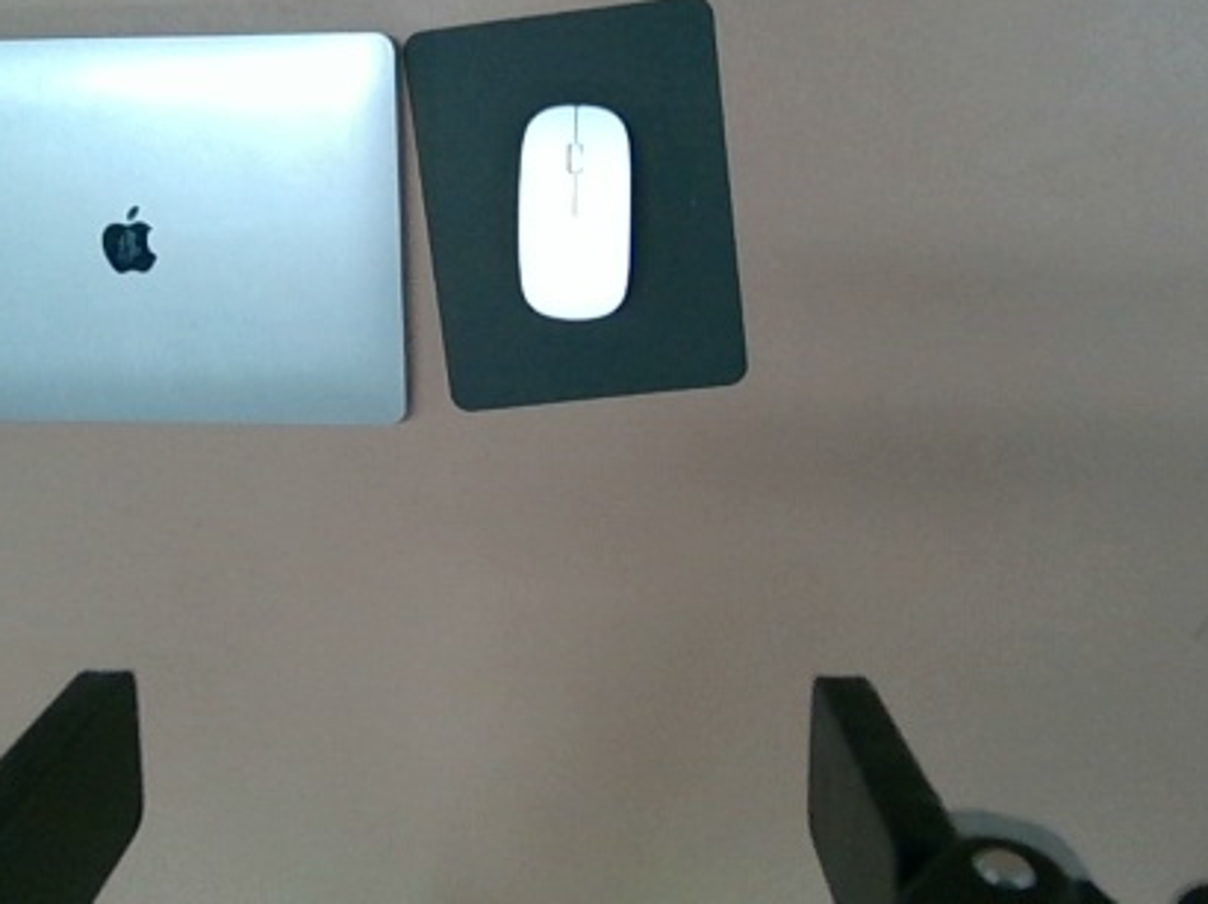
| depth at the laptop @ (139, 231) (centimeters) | 63 |
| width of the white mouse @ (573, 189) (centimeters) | 6 |
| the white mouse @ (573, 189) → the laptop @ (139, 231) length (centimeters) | 24 |
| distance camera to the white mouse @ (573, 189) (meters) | 0.60 |
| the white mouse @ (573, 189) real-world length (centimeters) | 11 |
